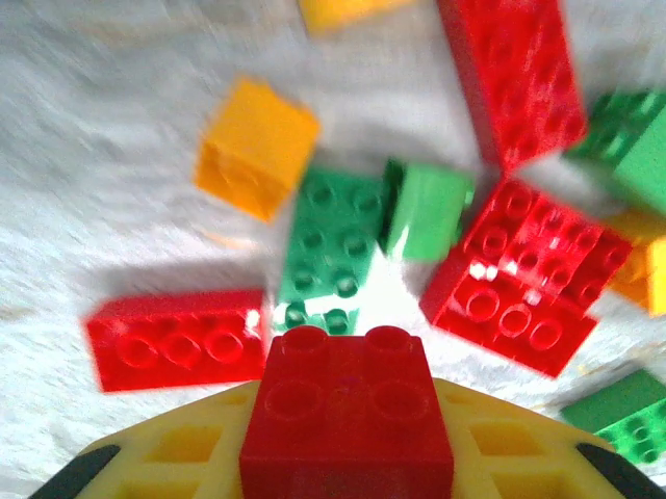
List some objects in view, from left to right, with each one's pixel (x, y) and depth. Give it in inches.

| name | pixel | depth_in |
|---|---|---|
| orange toy brick | [255, 154] | 4.9 |
| green toy brick | [338, 218] | 5.6 |
| green toy brick | [427, 203] | 5.3 |
| green toy brick | [623, 148] | 5.3 |
| green toy brick | [630, 413] | 7.4 |

